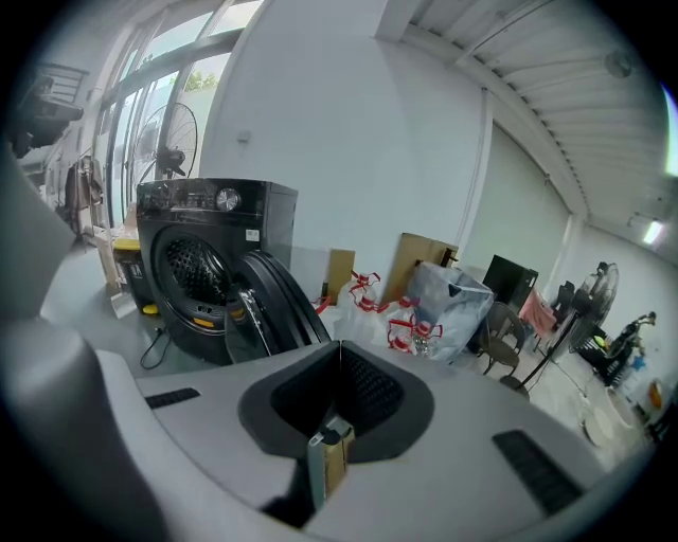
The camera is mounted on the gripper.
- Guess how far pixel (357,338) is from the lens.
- The camera sees pixel (357,338) at a depth of 28.7 inches.
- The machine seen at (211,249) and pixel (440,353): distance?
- The segment joining the machine seen at (211,249) and pixel (440,353) has a length of 64.2 inches.
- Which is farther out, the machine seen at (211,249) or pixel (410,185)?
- Between the machine seen at (211,249) and pixel (410,185), the one lying at greater depth is pixel (410,185).
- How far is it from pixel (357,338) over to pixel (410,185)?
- Pixel (357,338) and pixel (410,185) sit about 45.7 inches from each other.
